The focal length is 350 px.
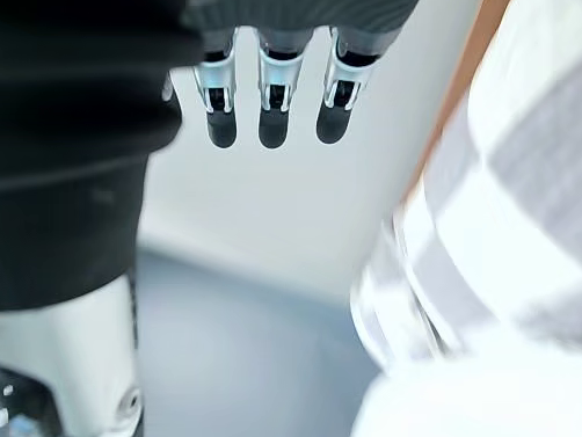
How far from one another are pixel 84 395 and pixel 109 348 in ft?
0.035

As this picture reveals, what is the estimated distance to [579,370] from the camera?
0.182 metres

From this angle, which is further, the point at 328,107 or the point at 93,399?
the point at 328,107

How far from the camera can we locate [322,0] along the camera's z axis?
66 millimetres

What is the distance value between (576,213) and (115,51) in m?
0.177

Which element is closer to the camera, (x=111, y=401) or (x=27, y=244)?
(x=27, y=244)

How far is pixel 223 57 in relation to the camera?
0.433 ft

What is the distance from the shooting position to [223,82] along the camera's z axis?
14.9 centimetres

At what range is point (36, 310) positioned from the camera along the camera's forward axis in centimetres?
5.9

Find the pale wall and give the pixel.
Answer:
(284,221)

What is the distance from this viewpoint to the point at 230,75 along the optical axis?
0.479 feet

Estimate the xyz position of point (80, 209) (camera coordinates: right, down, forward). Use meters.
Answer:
(-0.035, -0.002, 0.055)

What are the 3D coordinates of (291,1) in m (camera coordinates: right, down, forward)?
(0.000, -0.039, 0.064)

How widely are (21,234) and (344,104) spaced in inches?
5.36

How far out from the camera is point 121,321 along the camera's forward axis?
72mm

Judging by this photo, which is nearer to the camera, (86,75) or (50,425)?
(86,75)

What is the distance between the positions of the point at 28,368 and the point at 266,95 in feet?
0.463

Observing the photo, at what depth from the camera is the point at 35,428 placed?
67 mm
